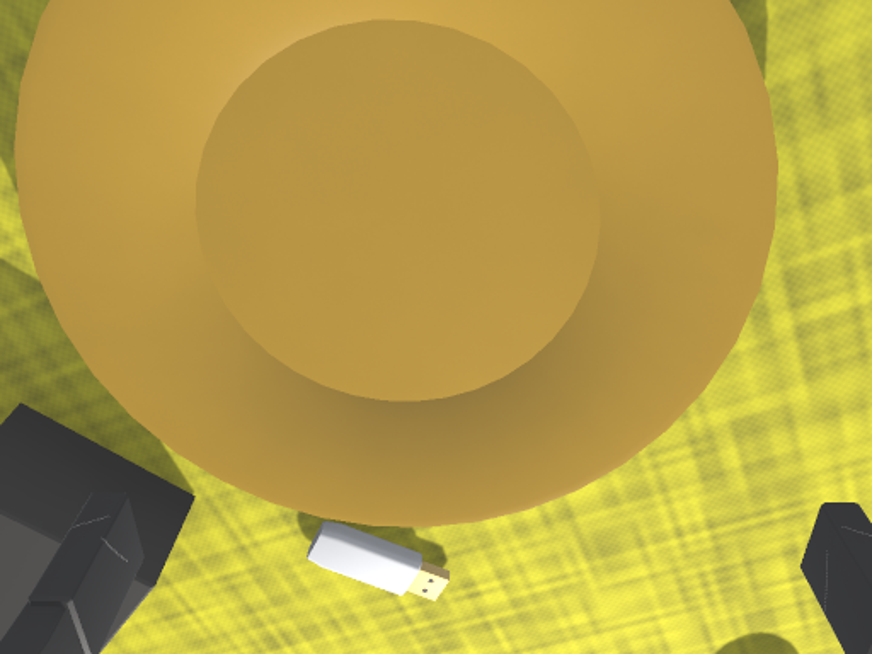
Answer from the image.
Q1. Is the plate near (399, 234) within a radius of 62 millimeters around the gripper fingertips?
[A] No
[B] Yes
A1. A

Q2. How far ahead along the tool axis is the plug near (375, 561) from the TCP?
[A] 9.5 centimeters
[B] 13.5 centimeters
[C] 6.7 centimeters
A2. A

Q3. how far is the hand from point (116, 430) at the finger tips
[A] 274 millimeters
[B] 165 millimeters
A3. B

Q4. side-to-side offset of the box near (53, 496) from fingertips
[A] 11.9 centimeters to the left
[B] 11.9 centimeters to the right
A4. A

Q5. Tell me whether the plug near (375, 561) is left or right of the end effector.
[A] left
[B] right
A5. A

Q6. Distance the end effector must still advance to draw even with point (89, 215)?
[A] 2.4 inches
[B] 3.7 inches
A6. B

